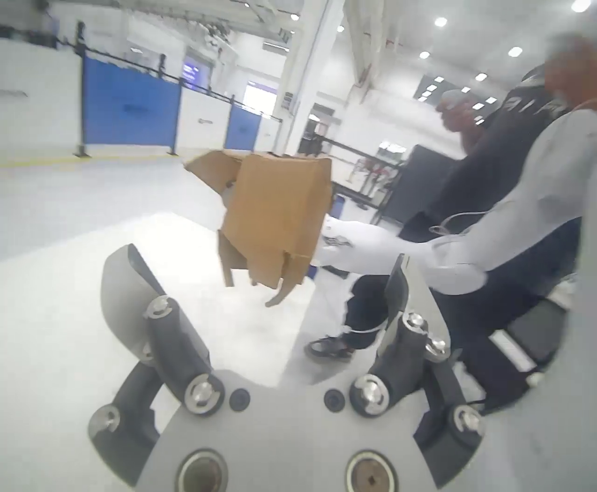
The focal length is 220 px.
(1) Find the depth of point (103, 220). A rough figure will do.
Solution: ~1.8 m
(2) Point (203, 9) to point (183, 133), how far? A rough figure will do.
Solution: ~3.6 m
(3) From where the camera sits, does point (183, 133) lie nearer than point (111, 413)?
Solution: No
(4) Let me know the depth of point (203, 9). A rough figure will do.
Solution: ~4.6 m
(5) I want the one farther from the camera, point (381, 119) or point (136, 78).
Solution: Point (381, 119)
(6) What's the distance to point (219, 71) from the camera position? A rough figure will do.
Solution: ~5.8 m
